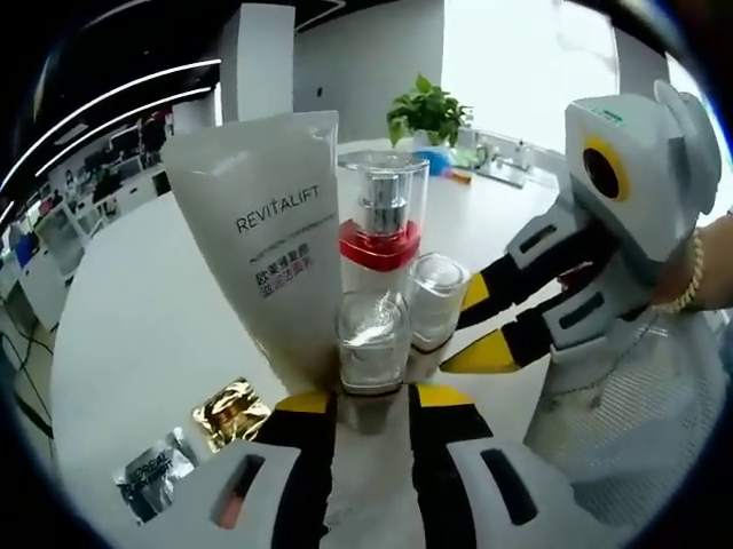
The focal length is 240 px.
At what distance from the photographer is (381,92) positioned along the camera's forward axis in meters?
2.226

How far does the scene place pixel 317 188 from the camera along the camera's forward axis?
0.252 ft

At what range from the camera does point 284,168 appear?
63mm

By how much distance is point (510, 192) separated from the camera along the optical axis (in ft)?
2.147

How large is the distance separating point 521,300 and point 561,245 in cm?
4.3

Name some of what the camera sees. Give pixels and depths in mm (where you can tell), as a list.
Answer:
- bright window (515, 57)
- round white table (149, 332)
- potted plant (427, 114): 814 mm

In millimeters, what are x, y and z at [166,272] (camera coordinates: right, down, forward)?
(-327, -3, 287)

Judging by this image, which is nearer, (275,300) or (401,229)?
(275,300)

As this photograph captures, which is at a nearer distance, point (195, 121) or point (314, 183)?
point (314, 183)

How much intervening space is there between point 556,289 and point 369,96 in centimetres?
299.4

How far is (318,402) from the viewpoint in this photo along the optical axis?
3.43 inches

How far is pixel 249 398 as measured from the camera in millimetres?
164

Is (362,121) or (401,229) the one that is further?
(362,121)

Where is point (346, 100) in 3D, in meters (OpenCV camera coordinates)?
(-0.314, -2.236, 2.516)

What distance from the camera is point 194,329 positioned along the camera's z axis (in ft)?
0.698

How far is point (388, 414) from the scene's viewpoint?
165 millimetres

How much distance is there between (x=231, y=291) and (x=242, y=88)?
292.0cm

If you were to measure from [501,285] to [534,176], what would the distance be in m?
1.261
